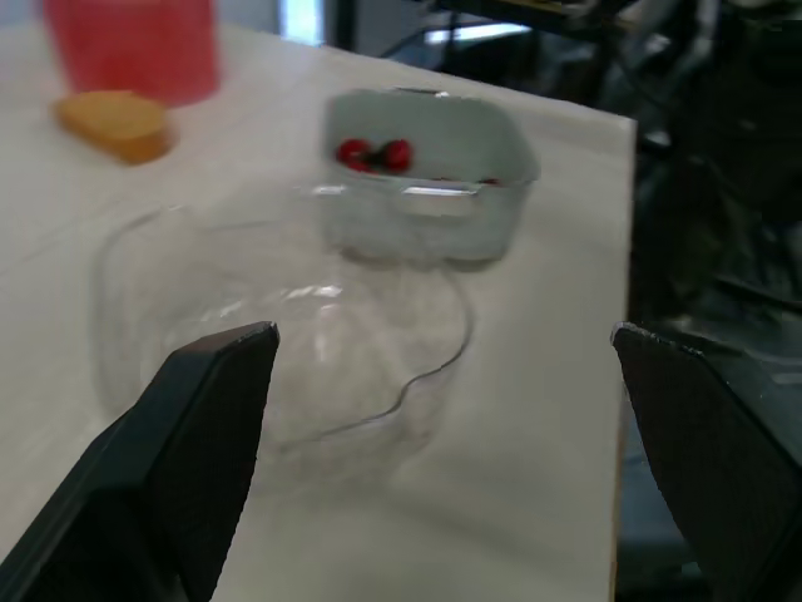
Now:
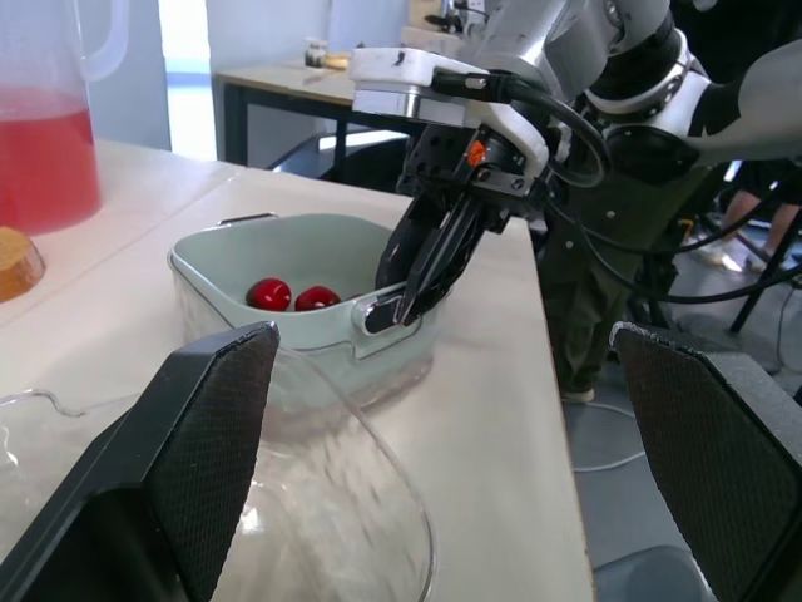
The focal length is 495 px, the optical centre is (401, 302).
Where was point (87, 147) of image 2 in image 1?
[207, 29]
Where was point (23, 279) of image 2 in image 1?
[159, 145]
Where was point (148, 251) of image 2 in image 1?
[261, 127]
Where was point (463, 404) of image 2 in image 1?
[530, 283]
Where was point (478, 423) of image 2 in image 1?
[541, 300]
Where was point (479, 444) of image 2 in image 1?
[539, 317]
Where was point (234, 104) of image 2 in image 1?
out of view
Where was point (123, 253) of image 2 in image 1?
[240, 128]
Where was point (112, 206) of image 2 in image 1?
[231, 85]
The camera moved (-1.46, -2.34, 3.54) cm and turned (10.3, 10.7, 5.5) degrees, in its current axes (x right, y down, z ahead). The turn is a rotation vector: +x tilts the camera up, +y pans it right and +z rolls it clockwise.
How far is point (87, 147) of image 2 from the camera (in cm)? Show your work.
Match in image 1: (207, 29)
Lens distortion: small
Corrected for the turn = (207, 29) rotated by (-10.3, -10.7, -5.5) degrees = (89, 139)
Disparity in y = 139 − 147 = -8 px, too small to triangulate
Depth ≈ 47.8 cm
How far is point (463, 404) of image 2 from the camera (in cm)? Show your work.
Match in image 1: (530, 283)
Lens distortion: small
Corrected for the turn = (530, 283) rotated by (-10.3, -10.7, -5.5) degrees = (437, 364)
Disparity in y = 364 − 404 = -40 px
Pixels from centre = 364 − 302 = 62 px
Depth = (focal length × move down − pixels from centre × move ahead) / disparity = (495 × (-2.34) − 62 × 3.54) / (-40) = (-1158.3 − 219.48) / (-40) = -1377.78 / (-40) = 34.4 cm
